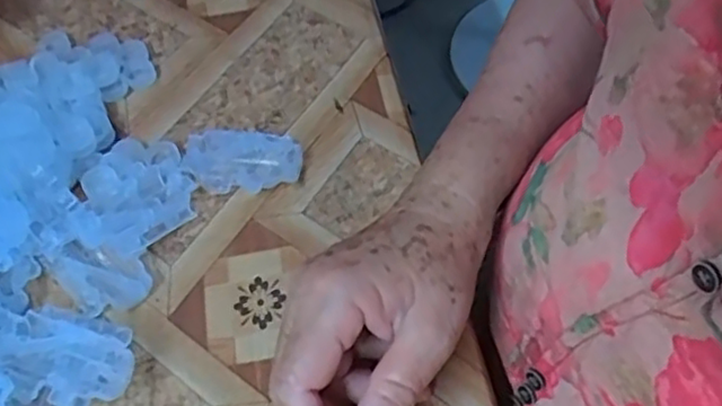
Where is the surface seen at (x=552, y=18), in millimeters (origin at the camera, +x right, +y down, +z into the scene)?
(107, -103, 400)

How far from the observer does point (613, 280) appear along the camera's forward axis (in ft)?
0.956

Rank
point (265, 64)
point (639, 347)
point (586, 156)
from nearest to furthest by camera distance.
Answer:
point (639, 347) < point (586, 156) < point (265, 64)

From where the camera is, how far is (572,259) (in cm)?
30.8

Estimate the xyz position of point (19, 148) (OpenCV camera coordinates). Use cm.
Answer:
(-20.0, -3.2, 42.0)

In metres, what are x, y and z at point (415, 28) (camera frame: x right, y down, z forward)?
(0.116, -0.369, 1.520)

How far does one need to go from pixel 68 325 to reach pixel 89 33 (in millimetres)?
253

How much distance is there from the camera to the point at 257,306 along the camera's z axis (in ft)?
1.243

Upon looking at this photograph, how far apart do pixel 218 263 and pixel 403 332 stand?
0.132 meters

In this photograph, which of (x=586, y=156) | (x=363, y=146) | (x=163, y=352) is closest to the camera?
(x=586, y=156)

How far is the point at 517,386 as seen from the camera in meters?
0.363

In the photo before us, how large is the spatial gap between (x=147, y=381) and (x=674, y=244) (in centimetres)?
25.4

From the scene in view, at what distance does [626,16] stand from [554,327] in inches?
5.36

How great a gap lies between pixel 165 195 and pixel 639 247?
262 mm

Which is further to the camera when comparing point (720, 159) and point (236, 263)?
point (236, 263)

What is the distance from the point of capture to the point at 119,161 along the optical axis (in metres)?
0.429

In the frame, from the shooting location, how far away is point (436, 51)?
149.5 cm

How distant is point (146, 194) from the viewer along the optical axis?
1.360 ft

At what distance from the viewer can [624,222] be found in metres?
0.292

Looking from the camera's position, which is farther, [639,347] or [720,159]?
[639,347]

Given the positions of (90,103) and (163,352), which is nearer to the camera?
(163,352)

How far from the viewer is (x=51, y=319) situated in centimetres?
36.0

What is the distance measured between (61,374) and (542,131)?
0.889ft
